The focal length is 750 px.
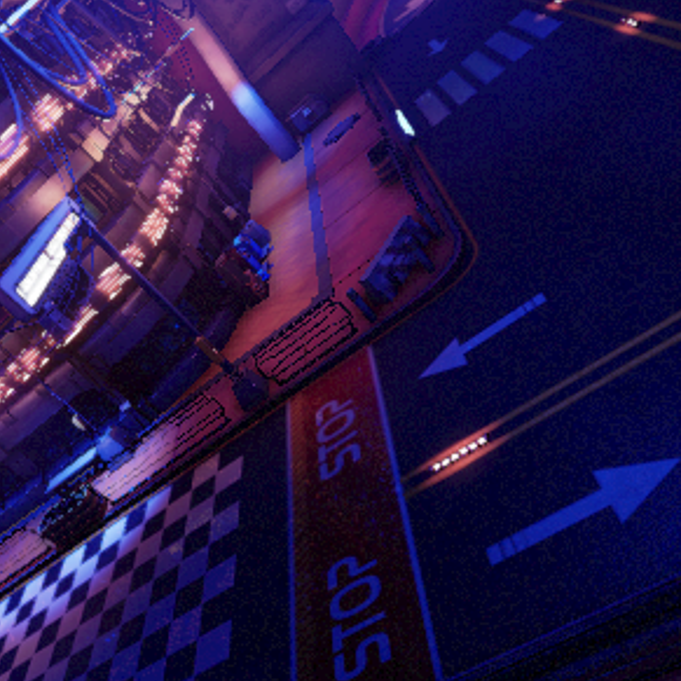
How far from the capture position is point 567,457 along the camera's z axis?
12104 millimetres

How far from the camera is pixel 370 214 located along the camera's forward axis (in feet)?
83.0

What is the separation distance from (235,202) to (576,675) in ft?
107

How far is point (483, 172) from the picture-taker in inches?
880

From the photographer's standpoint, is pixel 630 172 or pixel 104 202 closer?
pixel 630 172

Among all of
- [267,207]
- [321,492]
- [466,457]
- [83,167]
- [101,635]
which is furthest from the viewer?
[267,207]

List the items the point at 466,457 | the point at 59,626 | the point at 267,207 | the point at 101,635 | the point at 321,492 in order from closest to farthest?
1. the point at 466,457
2. the point at 321,492
3. the point at 101,635
4. the point at 59,626
5. the point at 267,207

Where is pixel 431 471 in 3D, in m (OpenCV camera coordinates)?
(1.56, 2.44, 13.76)

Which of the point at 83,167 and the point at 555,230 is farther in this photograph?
the point at 83,167

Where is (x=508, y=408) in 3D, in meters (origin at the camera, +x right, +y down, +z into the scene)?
(2.89, 1.30, 13.87)

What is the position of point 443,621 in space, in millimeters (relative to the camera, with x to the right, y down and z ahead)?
(1470, 4216, 11080)

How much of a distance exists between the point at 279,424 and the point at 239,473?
5.35ft

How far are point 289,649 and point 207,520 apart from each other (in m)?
5.74

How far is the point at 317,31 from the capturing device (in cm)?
3979

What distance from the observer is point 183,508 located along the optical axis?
1895cm

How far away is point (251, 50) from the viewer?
40247mm

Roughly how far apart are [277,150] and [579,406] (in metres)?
28.9

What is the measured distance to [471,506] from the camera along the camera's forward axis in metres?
12.6

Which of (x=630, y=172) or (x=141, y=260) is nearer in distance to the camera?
(x=630, y=172)

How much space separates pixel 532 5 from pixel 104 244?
20548 mm

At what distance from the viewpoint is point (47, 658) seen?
17.7 meters

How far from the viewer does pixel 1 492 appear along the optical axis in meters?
26.4

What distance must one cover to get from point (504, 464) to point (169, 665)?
7.76 m
